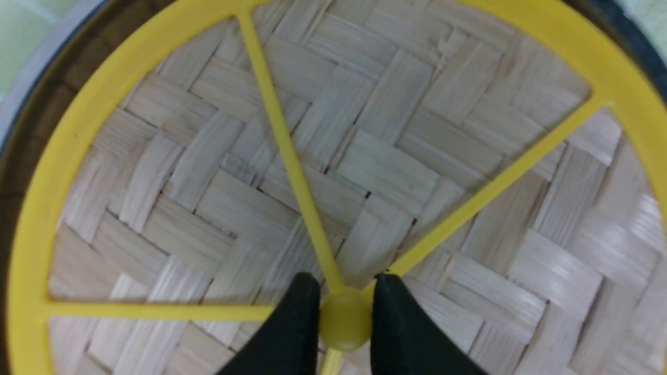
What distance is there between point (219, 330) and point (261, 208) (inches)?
1.6 in.
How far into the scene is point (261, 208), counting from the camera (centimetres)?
15.0 cm.
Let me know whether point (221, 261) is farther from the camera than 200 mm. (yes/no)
No.
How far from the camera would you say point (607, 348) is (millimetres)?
143 mm.
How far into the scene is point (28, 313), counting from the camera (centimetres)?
14.6 cm.
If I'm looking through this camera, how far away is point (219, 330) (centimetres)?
14.6 cm.
